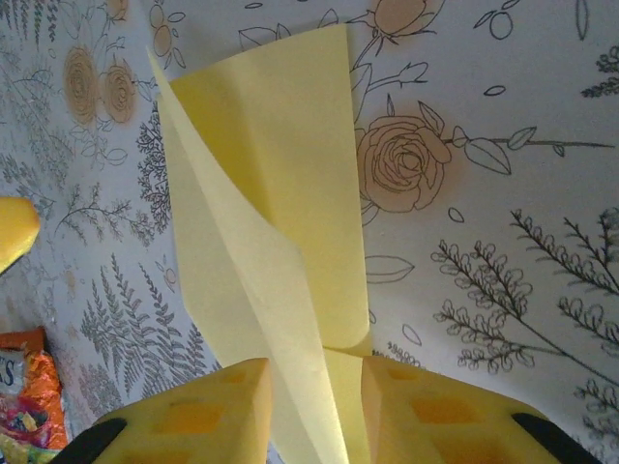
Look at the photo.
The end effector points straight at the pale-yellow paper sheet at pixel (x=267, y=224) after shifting 1.6 centimeters left and 2.1 centimeters up.
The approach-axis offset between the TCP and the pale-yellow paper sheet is 4.4 centimeters.
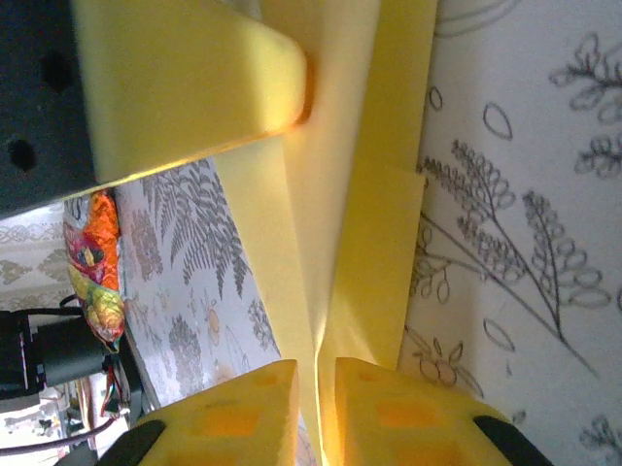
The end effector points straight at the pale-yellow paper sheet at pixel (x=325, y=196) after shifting 0.2 centimeters right and 4.1 centimeters up.
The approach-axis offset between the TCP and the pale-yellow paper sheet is 1.6 centimeters.
